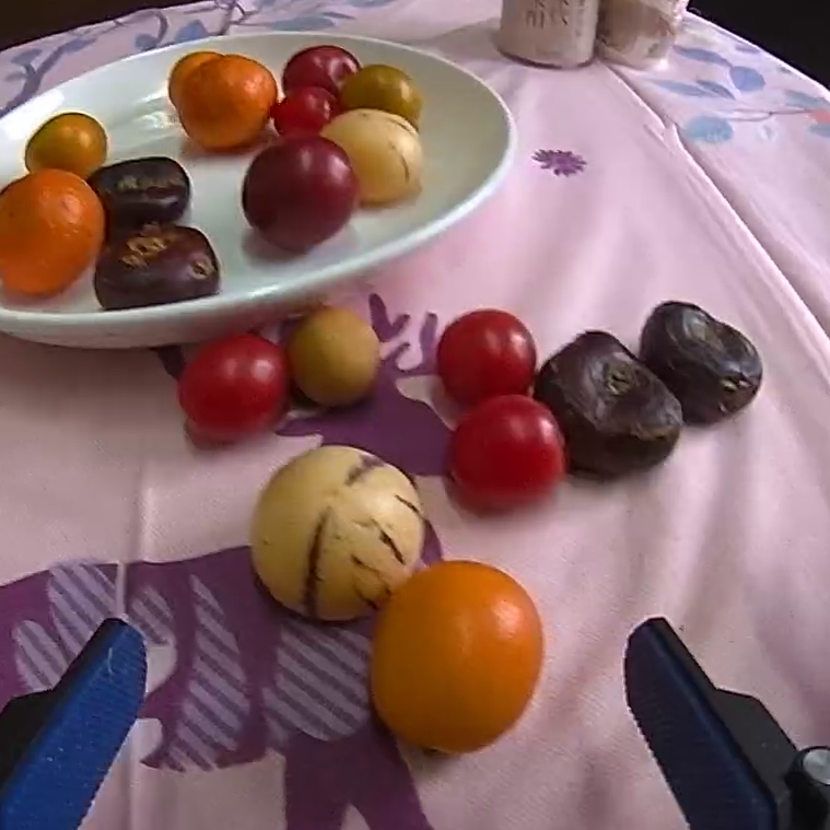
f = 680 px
1. For the red tomato at (504, 453) to have a smaller x coordinate than the tan fruit at (335, 522), which way must the x-axis increase across the image: right or left?
Left.
2. Would shifting the red tomato at (504, 453) a little to the left in the picture bring it closer to the tan fruit at (335, 522) there?
Yes.
